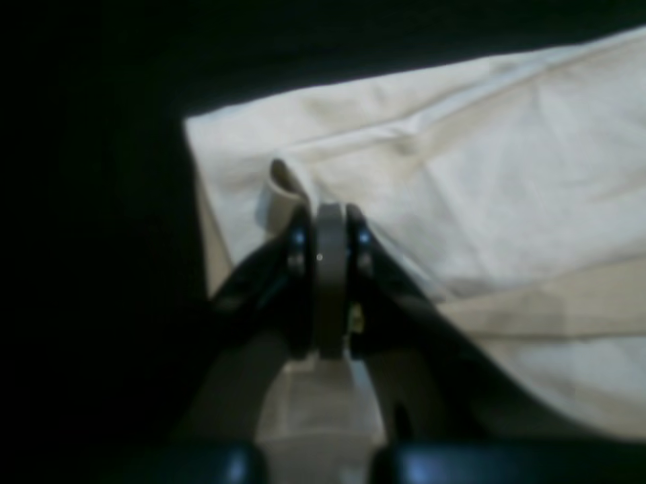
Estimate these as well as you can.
Depth comparison between point <637, 128> and point <87, 126>: which is farther? Use a full sentence. Answer: As for point <637, 128> and point <87, 126>, the farther away is point <87, 126>.
Give the depth of point <83, 103> relative to the camera. Use a full sentence. Answer: The distance from the camera to point <83, 103> is 0.14 metres.
How far from the camera would you say point <320, 156> is? Use a full sentence. Answer: The photo places point <320, 156> at a depth of 0.13 metres.
Depth of point <419, 162> from the viewer? Use a full sentence. Answer: The distance from the camera to point <419, 162> is 0.13 metres.
Along the viewing direction, how far away is point <292, 139>? Use a full sentence. Answer: The camera is separated from point <292, 139> by 0.13 metres.
